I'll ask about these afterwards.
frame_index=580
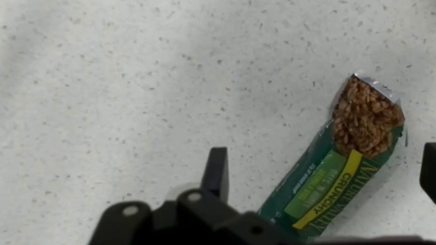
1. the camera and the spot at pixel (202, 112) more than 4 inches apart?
yes
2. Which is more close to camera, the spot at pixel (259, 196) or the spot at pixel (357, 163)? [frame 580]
the spot at pixel (357, 163)
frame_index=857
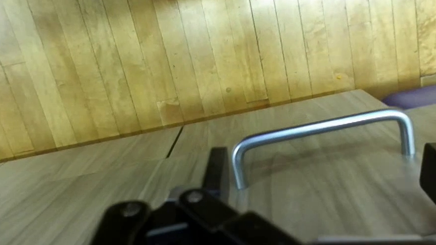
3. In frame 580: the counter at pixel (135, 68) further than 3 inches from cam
yes
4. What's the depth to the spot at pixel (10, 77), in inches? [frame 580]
8.6 inches
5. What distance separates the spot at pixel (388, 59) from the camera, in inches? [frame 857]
34.9 inches
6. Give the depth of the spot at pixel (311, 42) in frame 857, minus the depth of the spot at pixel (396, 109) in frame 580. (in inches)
27.0 inches
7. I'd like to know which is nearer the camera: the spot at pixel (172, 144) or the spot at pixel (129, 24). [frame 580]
the spot at pixel (129, 24)
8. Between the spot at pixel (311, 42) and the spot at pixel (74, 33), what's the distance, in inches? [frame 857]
23.0 inches
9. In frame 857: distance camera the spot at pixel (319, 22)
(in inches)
34.4 inches
